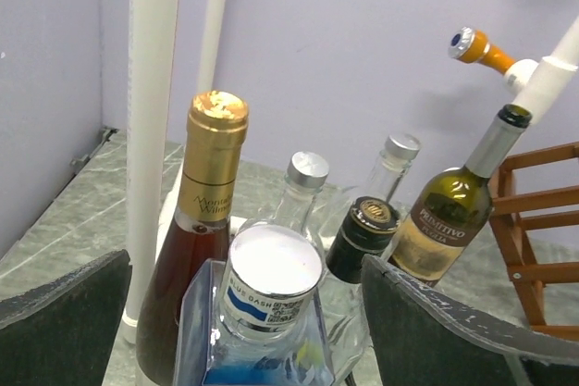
- Starting from the blue bottle at [252, 381], which way in the image do you go to reach the silver cap at [307, 168]: up or down?
- Up.
- Is the silver cap at [307, 168] too wide for gripper fingers that max out at 7 cm?
- No.
- Look at the blue bottle at [252, 381]. Is the silver cap at [307, 168] closer to the camera than that, or farther?
- Farther.
